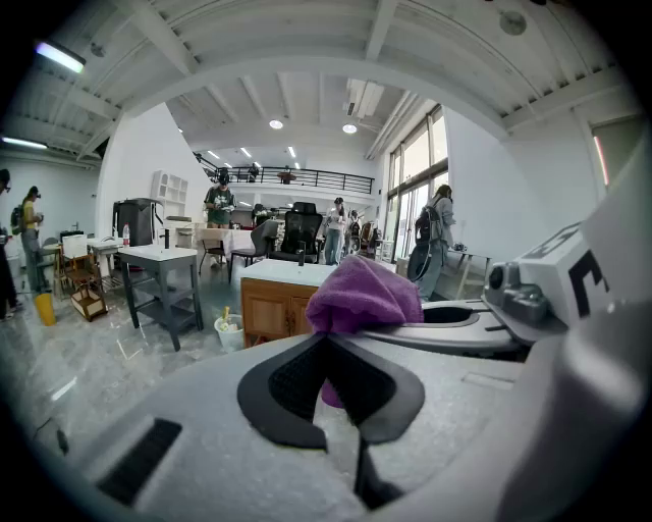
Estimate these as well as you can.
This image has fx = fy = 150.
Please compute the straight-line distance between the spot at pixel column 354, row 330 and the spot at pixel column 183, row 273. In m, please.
about 1.65 meters
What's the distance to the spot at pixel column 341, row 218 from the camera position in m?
about 2.84 meters
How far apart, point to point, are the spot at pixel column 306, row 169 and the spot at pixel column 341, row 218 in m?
about 4.17 meters
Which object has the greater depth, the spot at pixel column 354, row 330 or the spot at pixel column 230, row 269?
the spot at pixel column 230, row 269
